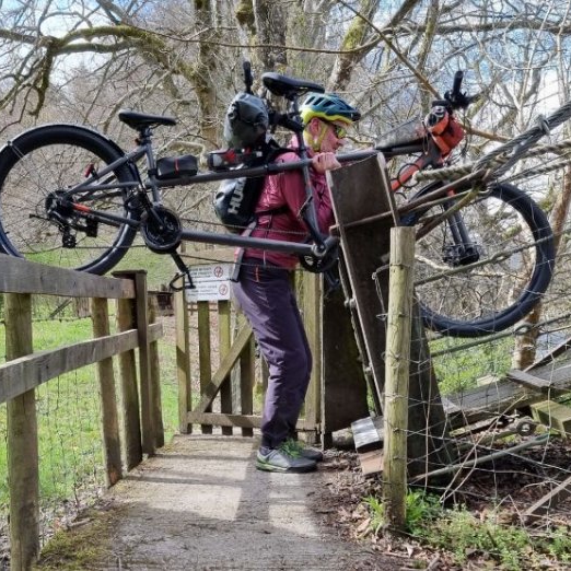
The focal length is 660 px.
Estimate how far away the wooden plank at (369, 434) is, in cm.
395.5
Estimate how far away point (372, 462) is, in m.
3.66
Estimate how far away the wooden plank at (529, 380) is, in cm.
417.6
